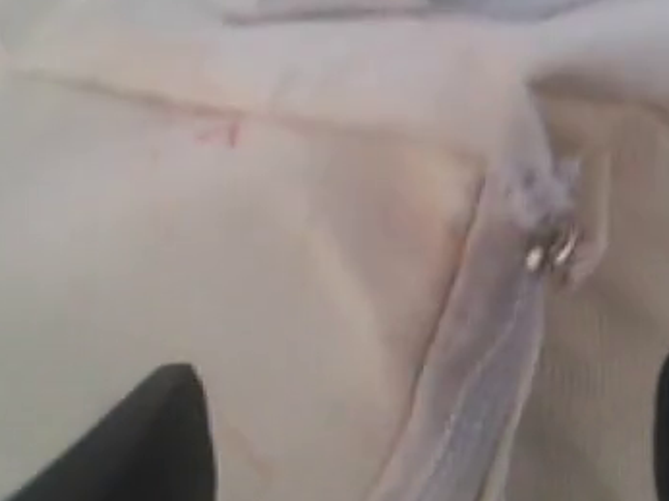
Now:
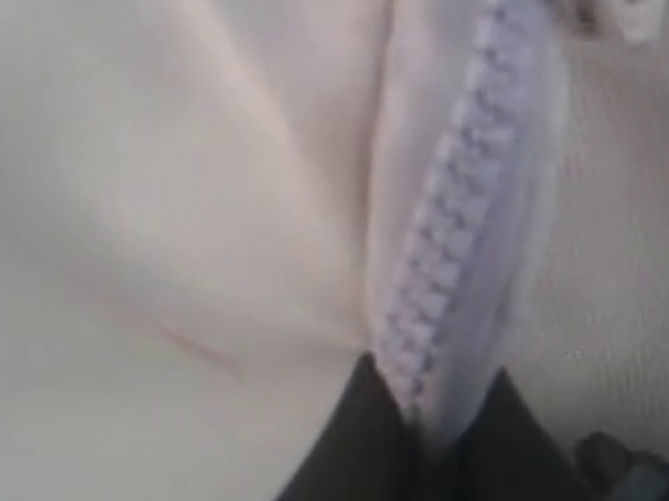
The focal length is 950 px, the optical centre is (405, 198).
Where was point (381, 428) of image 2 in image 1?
on the gripper
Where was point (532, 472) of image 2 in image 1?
on the gripper
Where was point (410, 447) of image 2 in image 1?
on the gripper
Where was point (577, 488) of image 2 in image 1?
on the gripper
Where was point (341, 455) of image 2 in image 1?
on the gripper
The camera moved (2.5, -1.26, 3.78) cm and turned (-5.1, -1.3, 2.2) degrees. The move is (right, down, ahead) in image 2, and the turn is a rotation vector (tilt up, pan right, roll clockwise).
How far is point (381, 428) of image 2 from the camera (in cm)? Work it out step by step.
Same point in image 1: it moves with the camera, so can't triangulate
Estimated depth ≈ 9.8 cm
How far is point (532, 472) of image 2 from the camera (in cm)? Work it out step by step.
Same point in image 1: it moves with the camera, so can't triangulate
Estimated depth ≈ 8.8 cm
